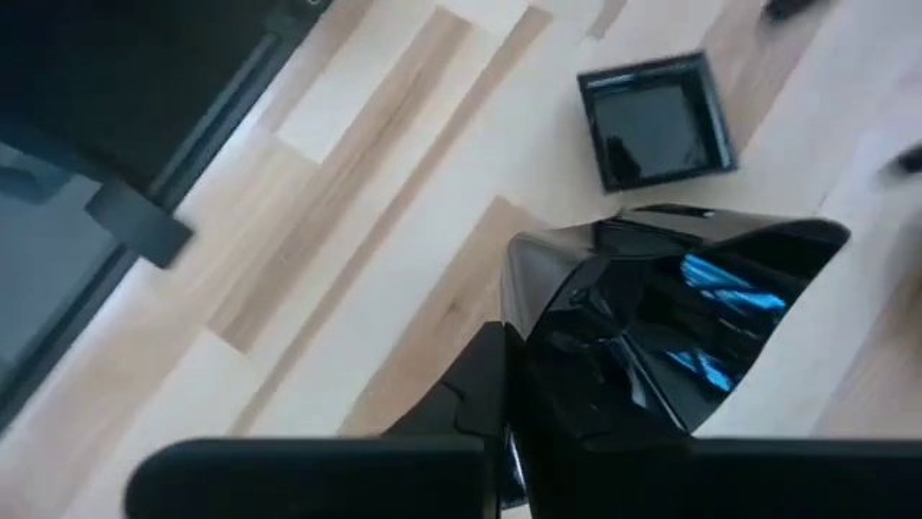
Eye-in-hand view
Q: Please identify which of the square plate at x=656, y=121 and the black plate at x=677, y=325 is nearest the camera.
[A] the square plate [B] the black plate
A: [B]
